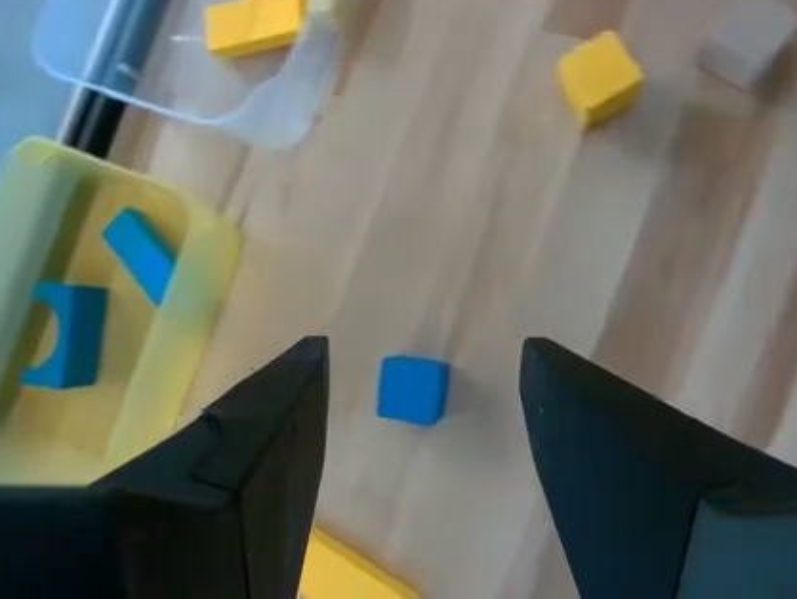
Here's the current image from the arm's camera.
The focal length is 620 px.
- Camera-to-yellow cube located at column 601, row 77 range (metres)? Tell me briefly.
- About 0.294 m from the camera.
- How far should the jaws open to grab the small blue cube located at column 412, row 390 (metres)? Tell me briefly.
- About 0.034 m.
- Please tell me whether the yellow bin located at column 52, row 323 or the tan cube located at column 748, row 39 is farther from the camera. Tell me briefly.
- The yellow bin is further away.
